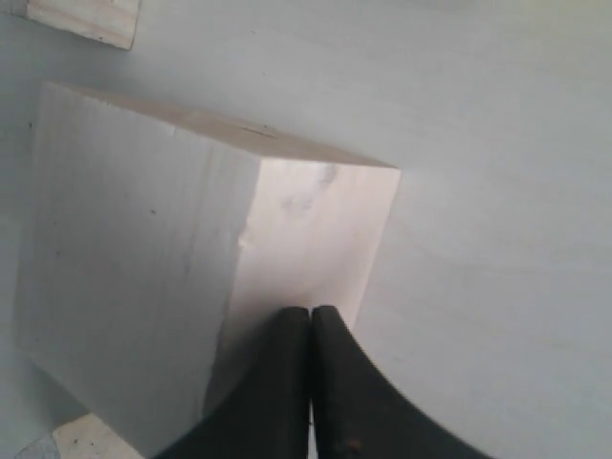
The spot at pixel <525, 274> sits 14.5 centimeters from the camera.
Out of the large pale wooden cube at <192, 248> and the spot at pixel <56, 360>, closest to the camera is the large pale wooden cube at <192, 248>.
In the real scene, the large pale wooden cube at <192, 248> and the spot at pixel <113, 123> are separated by 4.0 centimeters, point to point.
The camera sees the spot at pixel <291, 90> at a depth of 18.4 centimeters.
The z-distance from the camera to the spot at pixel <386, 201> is 16.0 centimeters.
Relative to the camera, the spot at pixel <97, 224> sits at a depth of 12.5 centimeters.
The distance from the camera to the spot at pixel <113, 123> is 12.1 centimeters.
